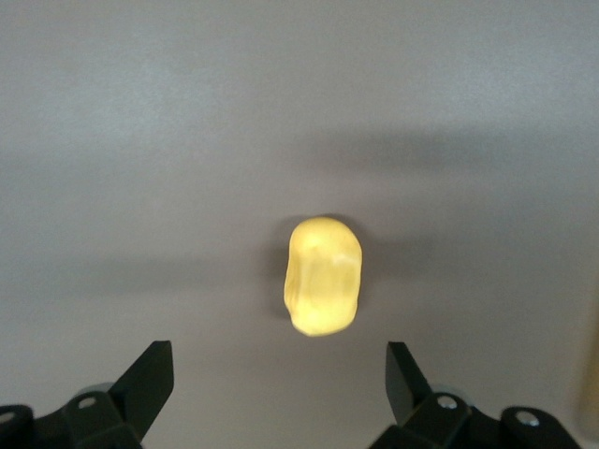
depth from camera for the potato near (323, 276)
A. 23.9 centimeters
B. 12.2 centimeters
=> A.
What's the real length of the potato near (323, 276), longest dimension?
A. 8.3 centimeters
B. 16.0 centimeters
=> A.
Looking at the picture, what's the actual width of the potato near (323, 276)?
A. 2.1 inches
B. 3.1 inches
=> A.
